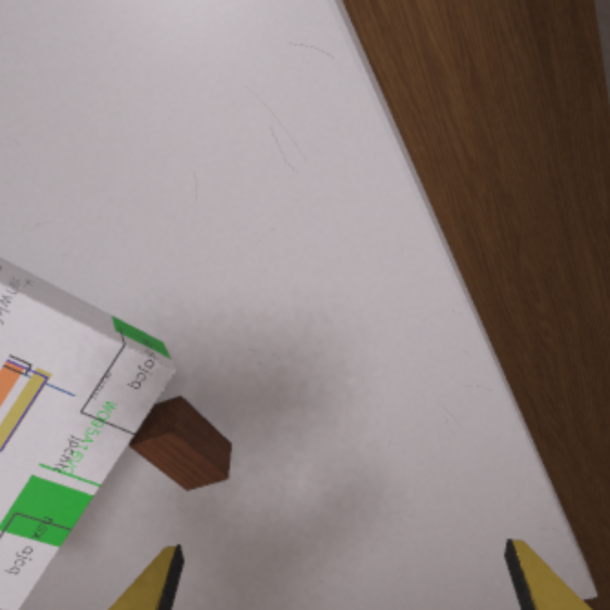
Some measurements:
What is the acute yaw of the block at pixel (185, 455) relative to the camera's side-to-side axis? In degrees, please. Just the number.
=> 64
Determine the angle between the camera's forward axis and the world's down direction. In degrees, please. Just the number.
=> 42
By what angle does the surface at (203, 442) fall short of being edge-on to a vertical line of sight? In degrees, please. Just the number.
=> 1
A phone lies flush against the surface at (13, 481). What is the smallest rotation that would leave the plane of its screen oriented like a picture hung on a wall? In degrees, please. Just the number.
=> 57
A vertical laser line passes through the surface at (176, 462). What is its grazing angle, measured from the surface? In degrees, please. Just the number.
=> 90
